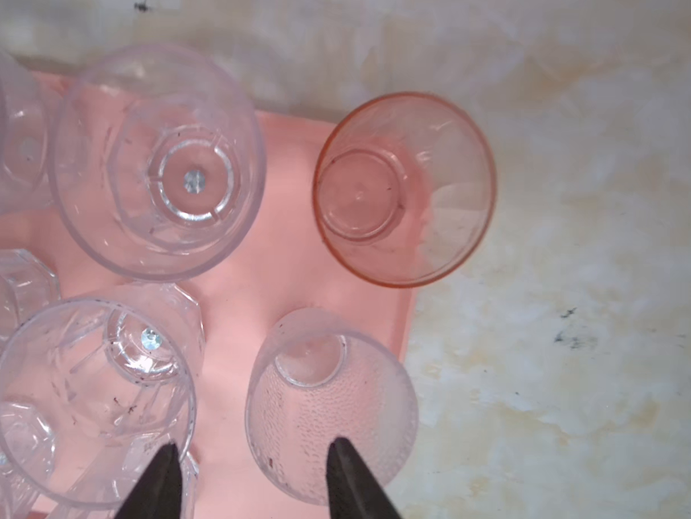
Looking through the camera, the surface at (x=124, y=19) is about 0.20 m away.
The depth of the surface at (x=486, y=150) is 0.17 m.
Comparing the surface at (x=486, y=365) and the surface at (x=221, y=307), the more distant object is the surface at (x=486, y=365).
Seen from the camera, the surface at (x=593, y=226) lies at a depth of 0.28 m.
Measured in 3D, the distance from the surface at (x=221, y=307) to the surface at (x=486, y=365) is 0.17 m.
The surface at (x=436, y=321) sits 0.26 m from the camera.
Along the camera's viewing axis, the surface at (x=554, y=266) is 0.27 m out.
